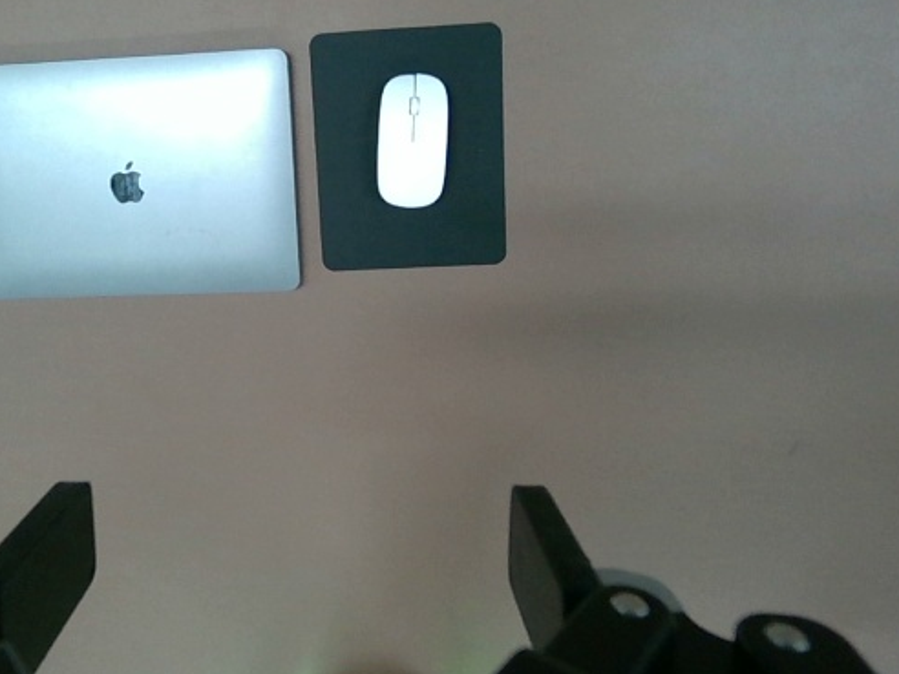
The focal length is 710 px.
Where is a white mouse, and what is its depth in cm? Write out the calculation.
Position in the image: (415, 101)
Edges: (409, 207), (415, 74)
Size in the image = sqrt((415 - 409)**2 + (207 - 74)**2) = 133 px
Actual size ~ 11.3 cm
Distance = focal length * actual size / size in the image = 710 * 11.3 / 133 = 60.3 cm
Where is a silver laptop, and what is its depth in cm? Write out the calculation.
Position in the image: (123, 174)
Edges: (118, 59), (132, 294)
Size in the image = sqrt((132 - 118)**2 + (294 - 59)**2) = 235 px
Actual size ~ 21.1 cm
Distance = focal length * actual size / size in the image = 710 * 21.1 / 235 = 63.7 cm
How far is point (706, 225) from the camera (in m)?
0.621
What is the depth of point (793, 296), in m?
0.627
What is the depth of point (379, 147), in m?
0.603
